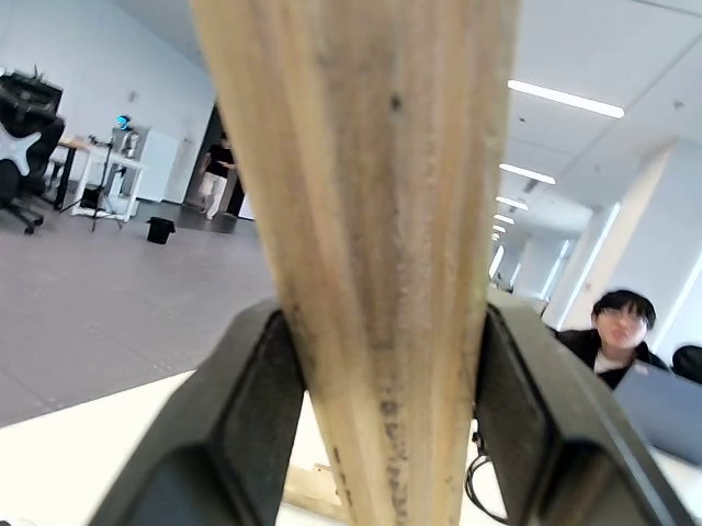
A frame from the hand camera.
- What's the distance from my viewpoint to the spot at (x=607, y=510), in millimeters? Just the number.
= 47
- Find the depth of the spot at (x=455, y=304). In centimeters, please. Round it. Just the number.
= 6
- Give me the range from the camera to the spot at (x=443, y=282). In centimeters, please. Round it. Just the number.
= 6
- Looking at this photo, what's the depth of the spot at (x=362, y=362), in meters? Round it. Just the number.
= 0.07
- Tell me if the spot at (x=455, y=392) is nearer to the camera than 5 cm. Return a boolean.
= False
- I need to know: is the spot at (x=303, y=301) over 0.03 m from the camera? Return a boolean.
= True
